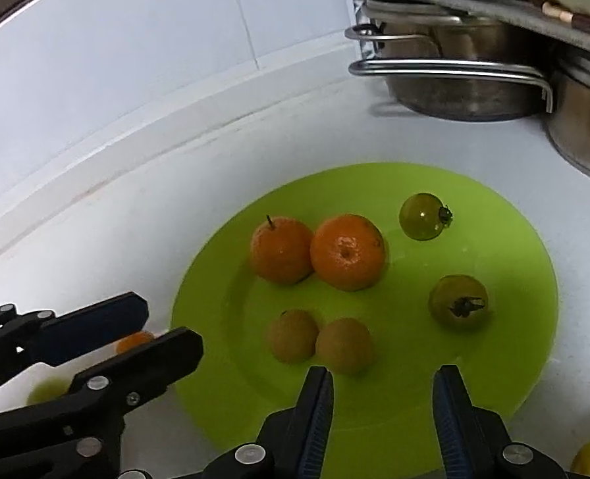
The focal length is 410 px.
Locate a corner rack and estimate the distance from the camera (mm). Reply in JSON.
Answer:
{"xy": [508, 6], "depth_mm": 213}

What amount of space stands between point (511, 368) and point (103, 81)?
47.5 centimetres

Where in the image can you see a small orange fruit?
(134, 342)

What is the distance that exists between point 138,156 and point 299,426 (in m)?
0.44

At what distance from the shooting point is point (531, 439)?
0.14 metres

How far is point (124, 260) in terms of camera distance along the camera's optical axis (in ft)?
1.10

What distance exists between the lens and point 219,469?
0.228 ft

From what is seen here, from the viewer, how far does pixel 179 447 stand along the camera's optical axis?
195 millimetres

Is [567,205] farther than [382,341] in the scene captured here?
Yes

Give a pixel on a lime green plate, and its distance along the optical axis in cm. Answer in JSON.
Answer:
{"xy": [482, 395], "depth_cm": 15.4}

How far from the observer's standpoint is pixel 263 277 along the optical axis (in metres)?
0.24

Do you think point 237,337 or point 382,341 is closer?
point 382,341

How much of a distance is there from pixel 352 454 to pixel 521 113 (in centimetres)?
33.4

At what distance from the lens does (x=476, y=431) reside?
0.07 metres

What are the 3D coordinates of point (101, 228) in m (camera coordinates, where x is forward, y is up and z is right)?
(0.388, 0.014, -0.202)

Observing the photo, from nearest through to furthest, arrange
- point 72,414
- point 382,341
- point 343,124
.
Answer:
point 72,414, point 382,341, point 343,124

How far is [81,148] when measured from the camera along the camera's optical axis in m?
0.44

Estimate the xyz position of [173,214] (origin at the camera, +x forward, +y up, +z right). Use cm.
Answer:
(36.1, 2.3, -11.2)

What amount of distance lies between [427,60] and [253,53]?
229 mm

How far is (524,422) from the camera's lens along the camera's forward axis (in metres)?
0.15
